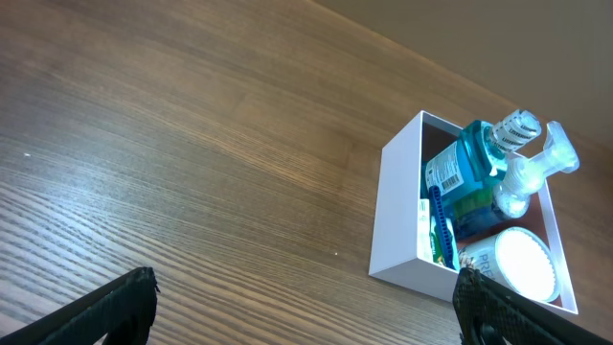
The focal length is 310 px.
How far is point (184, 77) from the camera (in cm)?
40.3
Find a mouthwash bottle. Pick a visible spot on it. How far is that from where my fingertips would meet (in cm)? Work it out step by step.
Where the fingertips would meet: pixel (303, 283), depth ≈ 9.5 cm
Mouthwash bottle: pixel (466, 168), depth ≈ 34.3 cm
Ahead = object depth - fingertip depth = 34.3 - 9.5 = 24.8 cm
Right of the fingertips ≈ 17.8 cm
Down from the fingertips ≈ -3.9 cm
Straight-line distance = sqrt(ahead^2 + right^2 + down^2) = sqrt(24.8^2 + 17.8^2 + (-3.9)^2) = 30.8 cm
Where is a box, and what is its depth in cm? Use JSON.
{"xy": [398, 219], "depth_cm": 33.4}
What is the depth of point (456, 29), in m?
0.552
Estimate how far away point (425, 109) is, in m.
0.534
